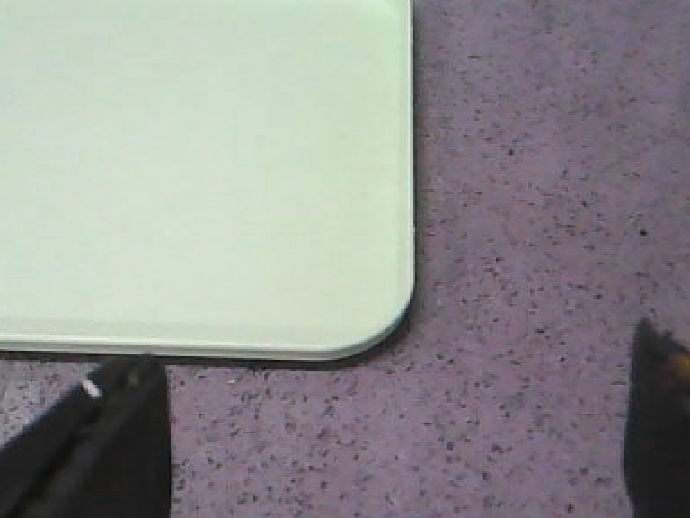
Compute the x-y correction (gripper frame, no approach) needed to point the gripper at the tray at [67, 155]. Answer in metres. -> Go 0.138 metres left and 0.057 metres down.
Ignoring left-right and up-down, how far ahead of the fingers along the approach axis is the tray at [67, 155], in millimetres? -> 262 millimetres ahead.
